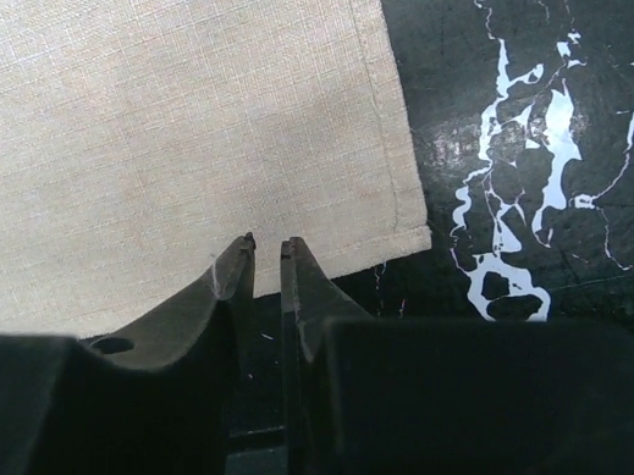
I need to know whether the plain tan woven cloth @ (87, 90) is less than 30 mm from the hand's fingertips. nope
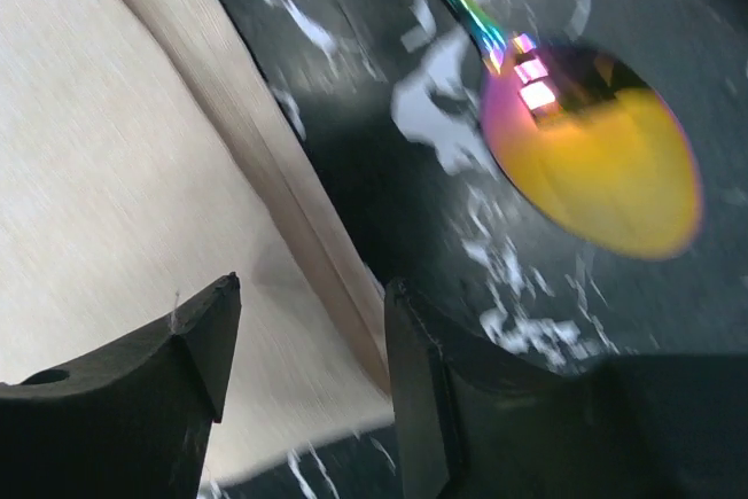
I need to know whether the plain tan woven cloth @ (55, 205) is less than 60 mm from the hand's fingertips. nope
